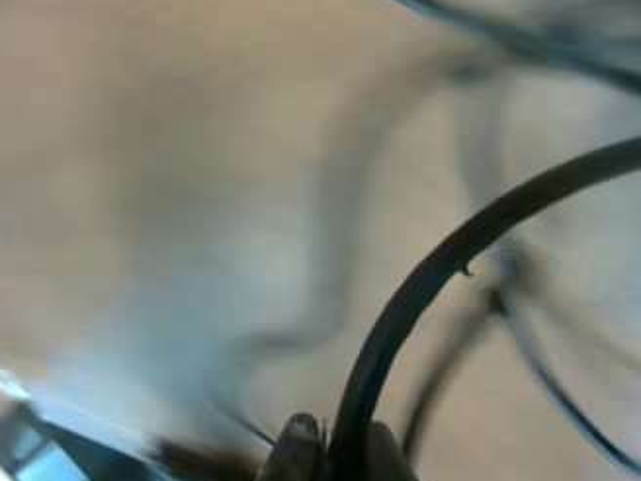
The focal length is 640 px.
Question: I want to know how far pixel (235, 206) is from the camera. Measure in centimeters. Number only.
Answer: 28.8

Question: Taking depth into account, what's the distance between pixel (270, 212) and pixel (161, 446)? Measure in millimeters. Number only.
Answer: 435

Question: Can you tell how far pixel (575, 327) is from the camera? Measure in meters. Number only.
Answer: 0.211

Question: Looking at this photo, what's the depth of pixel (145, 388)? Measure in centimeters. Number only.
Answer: 54.3

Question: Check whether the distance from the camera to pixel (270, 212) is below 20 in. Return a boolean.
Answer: True

